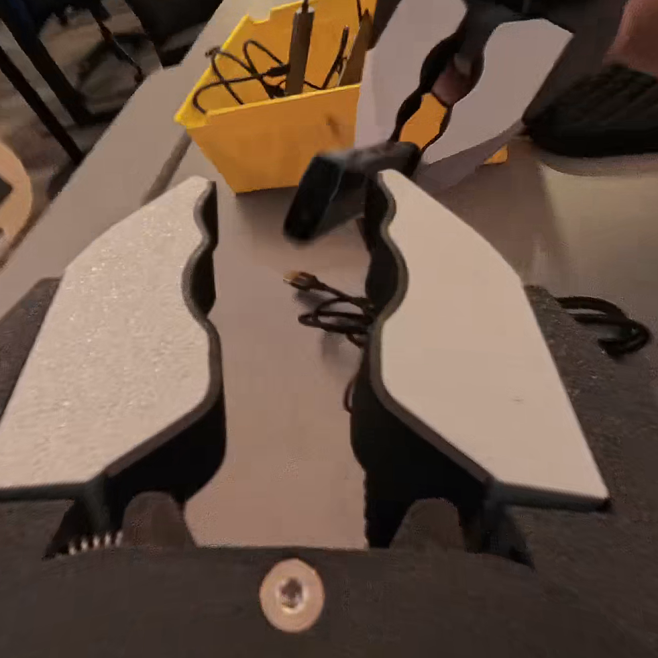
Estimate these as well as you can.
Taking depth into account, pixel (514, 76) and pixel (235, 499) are 27.7 cm apart.
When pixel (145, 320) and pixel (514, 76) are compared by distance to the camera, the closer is pixel (145, 320).
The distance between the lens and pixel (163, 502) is 6.4 cm.
